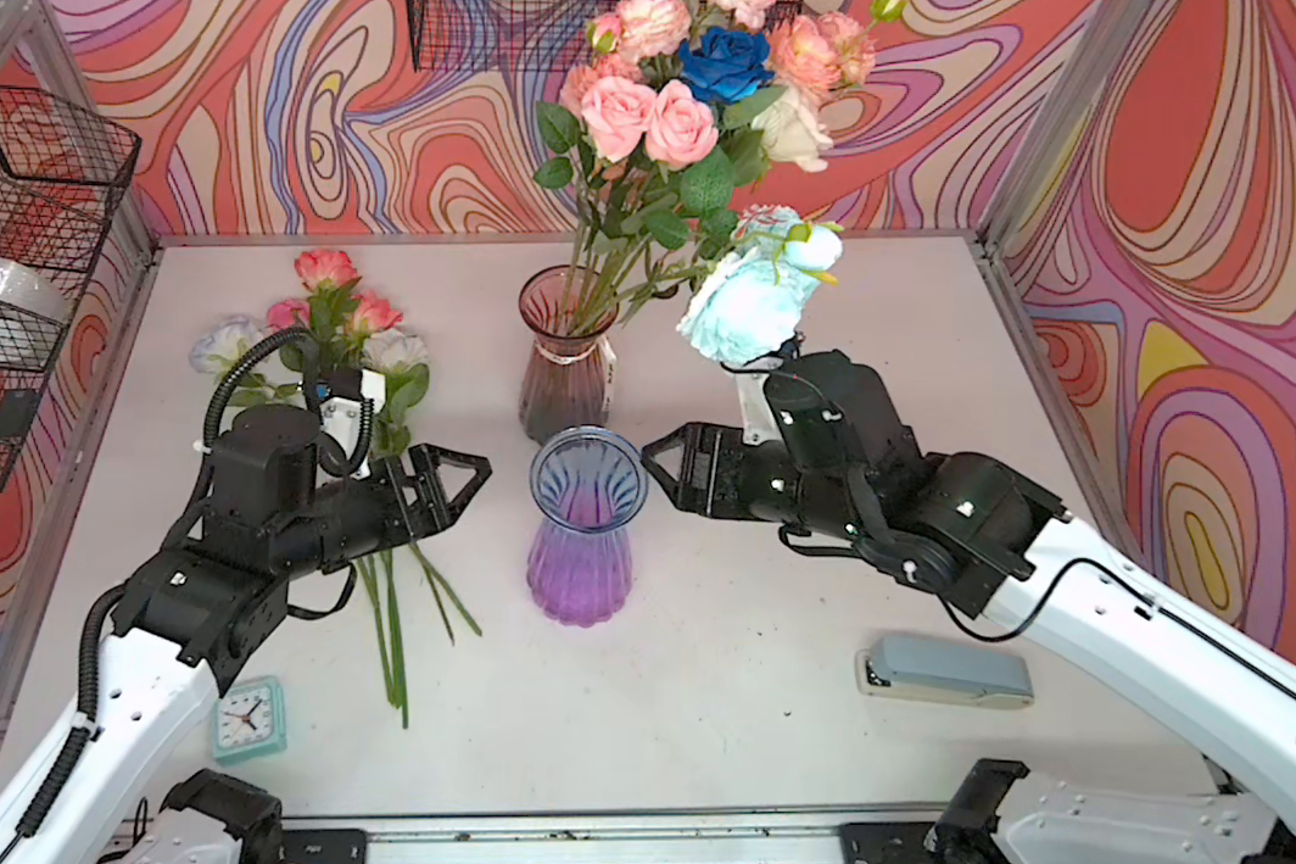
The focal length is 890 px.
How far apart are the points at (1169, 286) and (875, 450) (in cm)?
63.7
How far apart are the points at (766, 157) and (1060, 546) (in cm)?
38.1
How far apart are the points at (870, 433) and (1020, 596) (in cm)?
11.4
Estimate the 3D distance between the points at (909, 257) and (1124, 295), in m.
0.29
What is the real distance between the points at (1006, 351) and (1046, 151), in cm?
26.9
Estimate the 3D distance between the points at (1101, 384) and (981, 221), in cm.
31.5
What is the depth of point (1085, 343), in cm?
110.0
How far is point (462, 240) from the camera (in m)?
1.29
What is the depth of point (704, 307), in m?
0.55
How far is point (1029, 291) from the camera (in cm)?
122.7
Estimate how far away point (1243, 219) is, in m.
0.85
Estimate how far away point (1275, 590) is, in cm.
80.2
